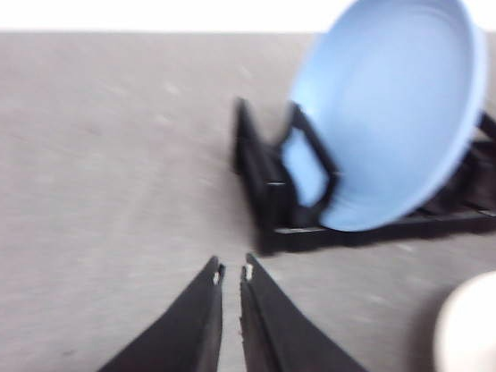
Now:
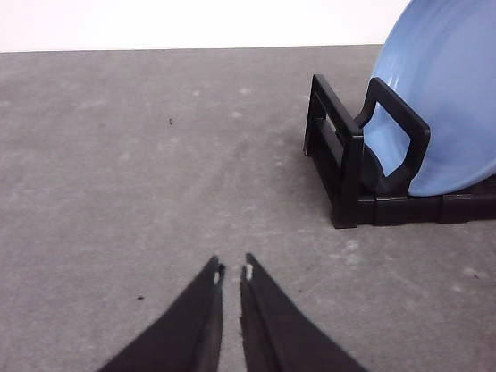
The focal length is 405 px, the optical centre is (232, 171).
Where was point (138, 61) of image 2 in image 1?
[53, 46]
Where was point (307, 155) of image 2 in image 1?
[236, 172]
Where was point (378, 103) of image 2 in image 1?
[297, 128]
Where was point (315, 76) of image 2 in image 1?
[242, 101]
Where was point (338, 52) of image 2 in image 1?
[265, 42]
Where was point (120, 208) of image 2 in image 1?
[42, 246]
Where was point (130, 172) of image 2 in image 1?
[51, 197]
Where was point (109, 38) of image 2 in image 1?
[18, 17]
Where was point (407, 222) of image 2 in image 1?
[323, 248]
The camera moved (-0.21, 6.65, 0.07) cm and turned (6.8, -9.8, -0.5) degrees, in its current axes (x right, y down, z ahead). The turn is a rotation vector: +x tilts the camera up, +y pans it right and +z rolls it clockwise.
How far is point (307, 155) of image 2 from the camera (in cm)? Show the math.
In image 1: (236, 172)
Lens distortion: small
Corrected for the turn = (236, 172) rotated by (-6.8, 9.8, 0.5) degrees = (306, 221)
Parallax in y = 221 − 155 = 66 px
Pixels from centre = 221 − 171 = 50 px
Depth = (focal length × move down − pixels from centre × move ahead) ÷ parallax = (405 × 6.65 − 50 × 0.07) ÷ 66 = (2693.25 − 3.5) ÷ 66 = 2689.75 ÷ 66 = 40.8 cm
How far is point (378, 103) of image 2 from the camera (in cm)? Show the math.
In image 1: (297, 128)
Lens distortion: small
Corrected for the turn = (297, 128) rotated by (-6.8, 9.8, 0.5) degrees = (370, 176)
Parallax in y = 176 − 103 = 73 px
Pixels from centre = 176 − 171 = 5 px
Depth = (focal length × move down − pixels from centre × move ahead) ÷ parallax = (405 × 6.65 − 5 × 0.07) ÷ 73 = (2693.25 − 0.35) ÷ 73 = 2692.9 ÷ 73 = 36.9 cm
